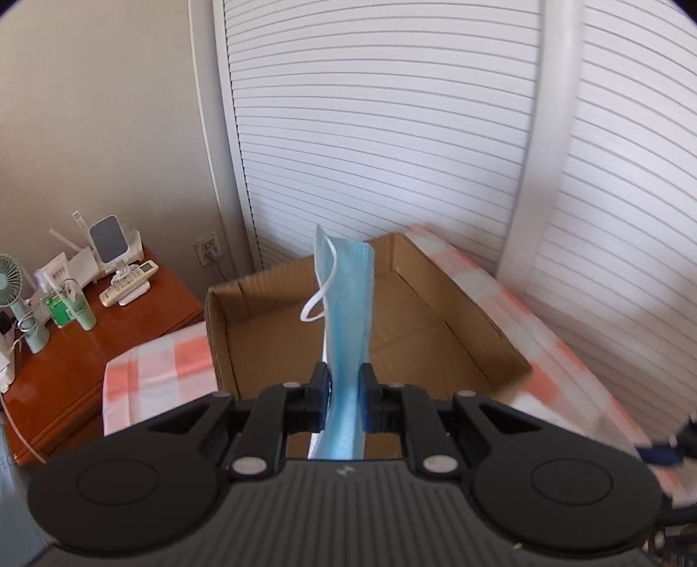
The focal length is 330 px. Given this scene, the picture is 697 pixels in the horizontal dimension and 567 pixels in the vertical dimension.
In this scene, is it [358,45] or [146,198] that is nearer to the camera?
[358,45]

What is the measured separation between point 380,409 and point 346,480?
0.042m

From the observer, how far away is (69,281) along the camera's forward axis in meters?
0.414

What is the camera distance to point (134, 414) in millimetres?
301

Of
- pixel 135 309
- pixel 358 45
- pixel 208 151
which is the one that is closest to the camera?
pixel 358 45

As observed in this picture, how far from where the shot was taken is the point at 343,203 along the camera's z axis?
66.7 cm

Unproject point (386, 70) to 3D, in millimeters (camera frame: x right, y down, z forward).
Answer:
(67, -357, 427)

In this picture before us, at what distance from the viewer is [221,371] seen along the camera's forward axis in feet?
0.902

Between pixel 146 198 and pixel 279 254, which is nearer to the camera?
pixel 146 198

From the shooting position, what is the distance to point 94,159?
0.557 meters

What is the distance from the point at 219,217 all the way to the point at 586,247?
0.944 m

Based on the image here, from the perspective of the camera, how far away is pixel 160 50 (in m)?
0.536

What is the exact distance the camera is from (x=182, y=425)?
0.248 ft

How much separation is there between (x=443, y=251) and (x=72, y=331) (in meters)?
0.706

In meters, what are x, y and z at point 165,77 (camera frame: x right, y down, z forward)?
(-0.450, -0.542, 0.590)

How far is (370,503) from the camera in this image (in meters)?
0.050

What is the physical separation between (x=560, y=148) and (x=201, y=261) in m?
0.972

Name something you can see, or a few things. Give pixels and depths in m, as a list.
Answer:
- wooden nightstand (108,340): 0.457 m
- blue face mask (348,306): 0.151 m
